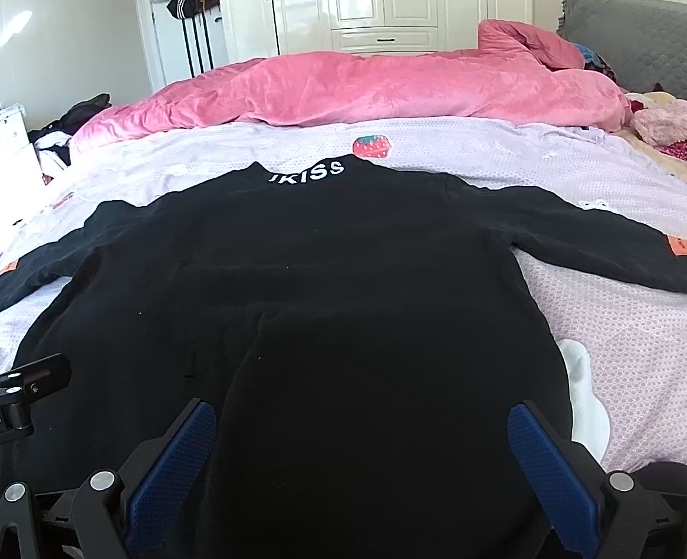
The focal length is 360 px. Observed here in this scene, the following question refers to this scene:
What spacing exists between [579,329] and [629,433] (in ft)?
0.258

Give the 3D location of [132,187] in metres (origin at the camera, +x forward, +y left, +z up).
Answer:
(0.513, 0.348, 0.156)

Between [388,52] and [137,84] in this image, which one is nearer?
[388,52]

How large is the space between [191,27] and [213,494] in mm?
3776

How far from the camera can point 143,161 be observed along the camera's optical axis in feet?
1.994

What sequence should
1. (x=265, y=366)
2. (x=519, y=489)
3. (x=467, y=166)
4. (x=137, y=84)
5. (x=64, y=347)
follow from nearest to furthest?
(x=519, y=489), (x=265, y=366), (x=64, y=347), (x=467, y=166), (x=137, y=84)

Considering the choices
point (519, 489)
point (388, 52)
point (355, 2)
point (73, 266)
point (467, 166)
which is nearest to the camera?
point (519, 489)

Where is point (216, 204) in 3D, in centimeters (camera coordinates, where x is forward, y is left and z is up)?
(40.6, 15.0, 9.0)

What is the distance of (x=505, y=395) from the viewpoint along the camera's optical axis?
176 mm

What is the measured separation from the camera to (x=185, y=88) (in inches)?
36.30

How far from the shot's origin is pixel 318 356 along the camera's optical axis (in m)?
0.210

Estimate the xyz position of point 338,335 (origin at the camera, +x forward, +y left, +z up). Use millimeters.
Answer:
(222, 3, -35)

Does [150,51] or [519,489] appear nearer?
[519,489]

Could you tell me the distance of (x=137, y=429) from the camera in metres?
0.182

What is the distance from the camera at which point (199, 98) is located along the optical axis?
77.1 cm

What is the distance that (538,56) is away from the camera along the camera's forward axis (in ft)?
3.307

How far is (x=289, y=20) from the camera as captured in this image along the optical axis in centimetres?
220.0

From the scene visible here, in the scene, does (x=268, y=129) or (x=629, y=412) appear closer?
(x=629, y=412)

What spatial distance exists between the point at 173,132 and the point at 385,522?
92.9 cm

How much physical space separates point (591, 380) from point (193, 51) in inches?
149.89

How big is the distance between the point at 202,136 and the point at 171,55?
10.431 ft

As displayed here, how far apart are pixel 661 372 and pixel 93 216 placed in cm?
62.1

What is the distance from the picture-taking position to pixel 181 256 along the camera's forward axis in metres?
0.326
